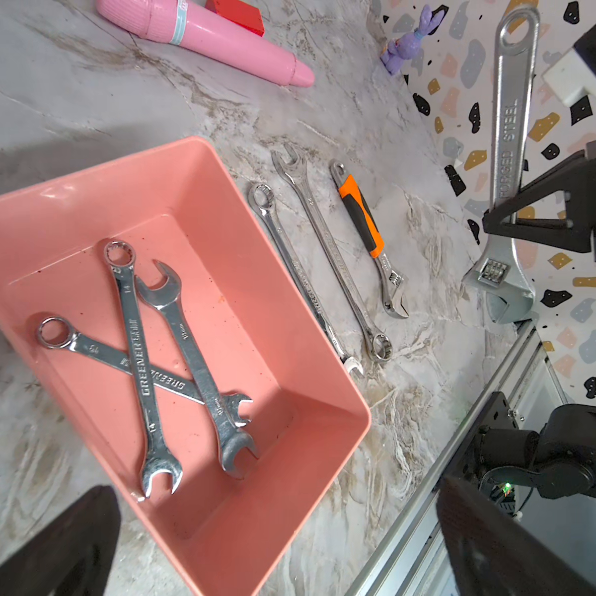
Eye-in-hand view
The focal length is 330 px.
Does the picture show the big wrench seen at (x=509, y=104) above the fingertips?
yes
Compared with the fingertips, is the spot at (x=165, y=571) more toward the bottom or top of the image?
bottom
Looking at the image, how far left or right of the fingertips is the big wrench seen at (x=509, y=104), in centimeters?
16.8 centimeters right
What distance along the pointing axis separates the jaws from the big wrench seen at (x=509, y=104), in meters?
about 0.218 meters
